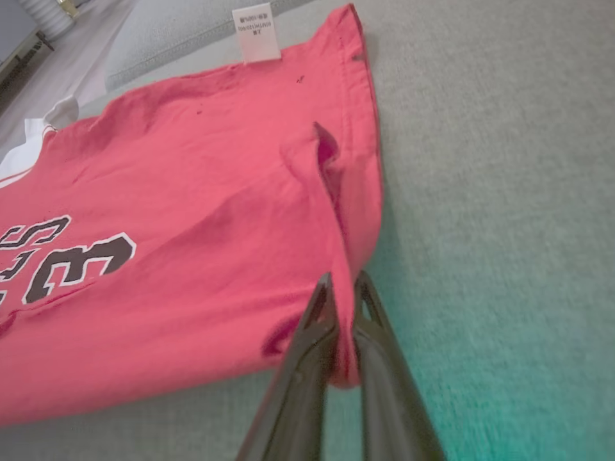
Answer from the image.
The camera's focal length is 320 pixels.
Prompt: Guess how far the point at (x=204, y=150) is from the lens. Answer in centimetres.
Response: Depth: 20.7 centimetres.

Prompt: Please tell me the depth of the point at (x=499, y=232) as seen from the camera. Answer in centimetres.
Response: 11.7 centimetres.

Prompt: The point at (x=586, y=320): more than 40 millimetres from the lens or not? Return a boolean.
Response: true

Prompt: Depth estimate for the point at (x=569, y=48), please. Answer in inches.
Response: Somewhere near 5.9 inches.

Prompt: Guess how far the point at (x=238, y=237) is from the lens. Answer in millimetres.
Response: About 157 millimetres.

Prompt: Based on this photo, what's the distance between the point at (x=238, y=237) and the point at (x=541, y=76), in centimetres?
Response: The distance is about 16.8 centimetres.

